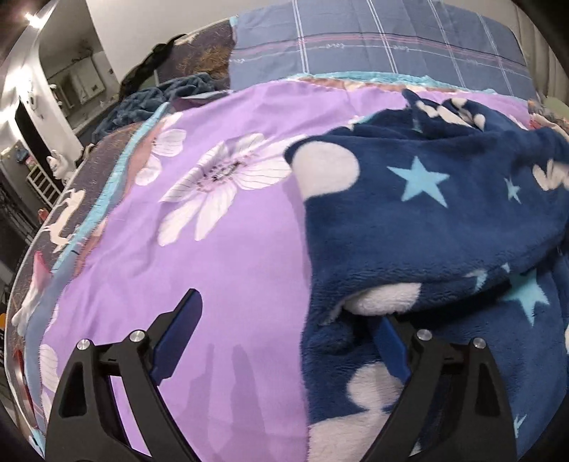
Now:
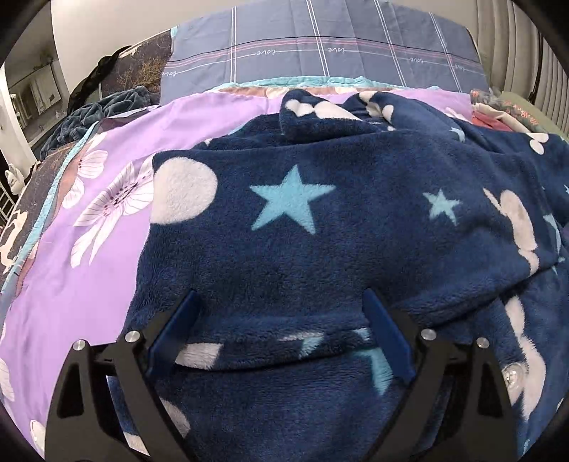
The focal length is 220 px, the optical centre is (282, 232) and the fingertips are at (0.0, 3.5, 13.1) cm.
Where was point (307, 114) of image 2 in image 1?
[435, 116]
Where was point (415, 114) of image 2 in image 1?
[502, 125]
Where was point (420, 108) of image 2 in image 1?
[501, 118]
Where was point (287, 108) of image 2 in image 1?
[419, 108]
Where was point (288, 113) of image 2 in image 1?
[422, 113]
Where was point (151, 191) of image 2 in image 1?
[277, 167]
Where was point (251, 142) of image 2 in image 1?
[388, 132]
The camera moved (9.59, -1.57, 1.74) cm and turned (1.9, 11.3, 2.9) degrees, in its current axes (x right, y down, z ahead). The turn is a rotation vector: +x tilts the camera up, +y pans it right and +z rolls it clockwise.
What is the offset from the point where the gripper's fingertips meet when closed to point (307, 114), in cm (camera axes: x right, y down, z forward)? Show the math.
In image 1: (435, 116)
Lens distortion: too large to triangulate
Estimated depth ≈ 17.7 cm
Right of the camera ≈ 2.3 cm
Down from the camera ≈ -10.7 cm
From the fingertips = (right, down, depth) - fingertips = (2.3, -10.7, 17.7) - (0.0, 3.5, 13.1) = (2.3, -14.2, 4.6) cm
Is that point where the fingertips would close? no
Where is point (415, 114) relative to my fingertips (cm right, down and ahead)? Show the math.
In image 1: (502, 125)
Lens distortion: too large to triangulate
Estimated depth ≈ 18.1 cm
Right of the camera ≈ 14.6 cm
Down from the camera ≈ -12.9 cm
From the fingertips = (right, down, depth) - fingertips = (14.6, -12.9, 18.1) - (0.0, 3.5, 13.1) = (14.6, -16.4, 5.0) cm
Is that point where the fingertips would close? no
